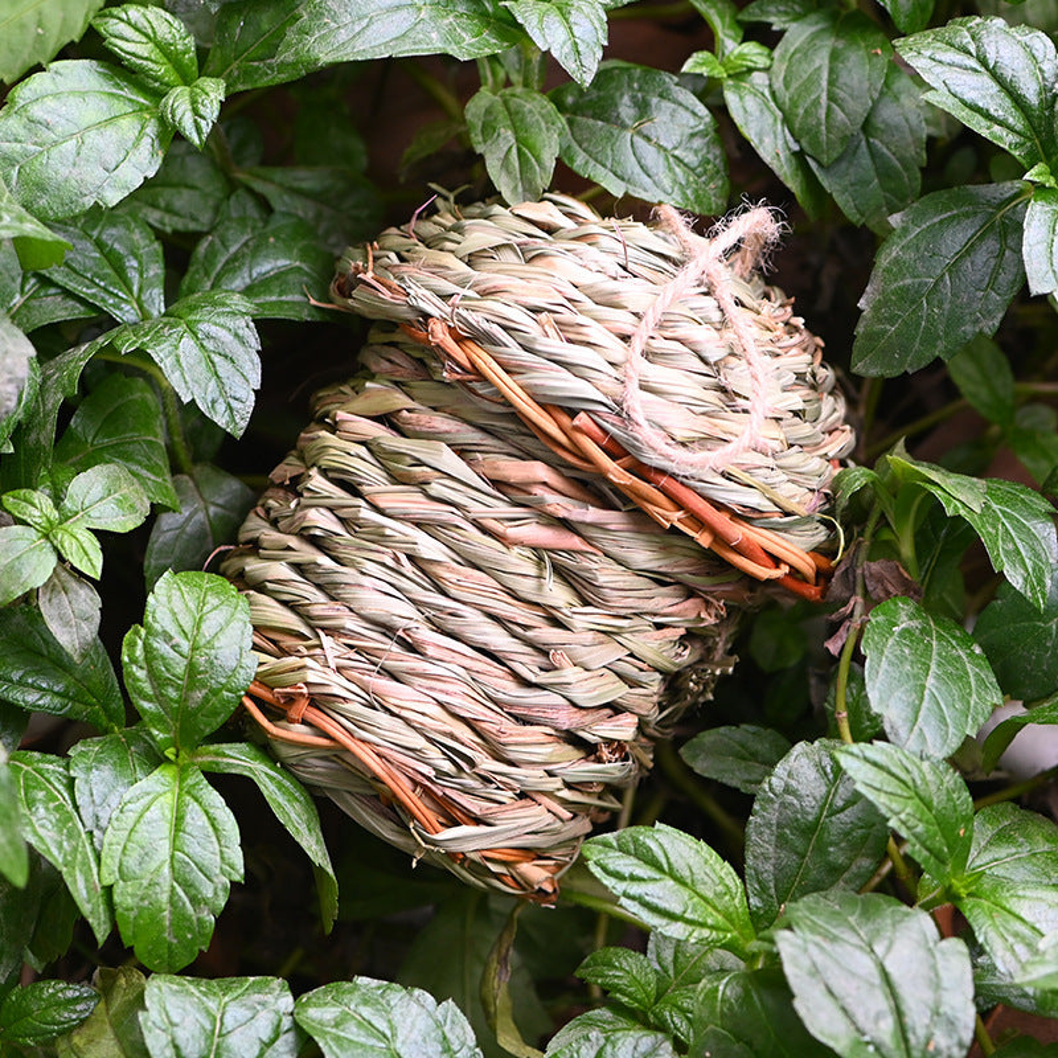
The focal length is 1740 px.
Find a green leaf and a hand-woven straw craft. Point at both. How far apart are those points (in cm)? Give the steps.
Green leaf: at (171, 864), depth ≈ 33.3 cm
Hand-woven straw craft: at (532, 519), depth ≈ 35.2 cm
Gap in the image plane ≈ 9.5 cm
Depth gap = 35.2 - 33.3 = 1.9 cm
Distance = sqrt(gap in the image plane^2 + depth gap^2) = sqrt(9.5^2 + 1.9^2) = 9.7 cm
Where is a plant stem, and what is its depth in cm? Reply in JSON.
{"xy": [845, 685], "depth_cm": 38.1}
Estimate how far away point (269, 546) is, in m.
0.363
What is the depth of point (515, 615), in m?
0.351
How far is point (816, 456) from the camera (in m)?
0.370
